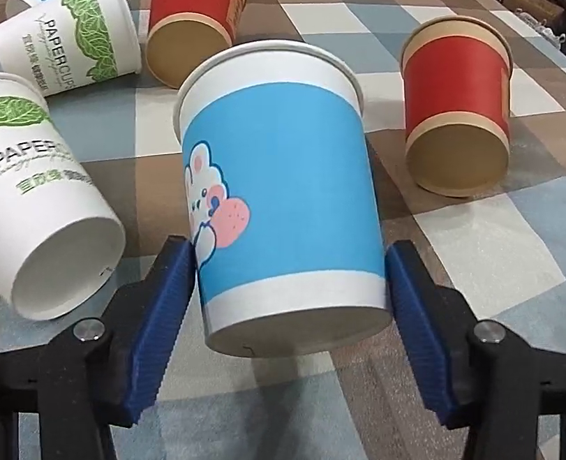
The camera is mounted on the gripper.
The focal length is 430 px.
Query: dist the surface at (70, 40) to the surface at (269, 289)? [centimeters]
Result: 21.9 cm
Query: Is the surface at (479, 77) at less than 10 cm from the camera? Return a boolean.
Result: false
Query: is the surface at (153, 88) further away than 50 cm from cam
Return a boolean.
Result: false
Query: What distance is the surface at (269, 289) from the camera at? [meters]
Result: 0.109 m
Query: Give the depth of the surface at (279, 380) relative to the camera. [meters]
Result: 0.165 m
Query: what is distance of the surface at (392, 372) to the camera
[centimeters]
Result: 17.0 cm
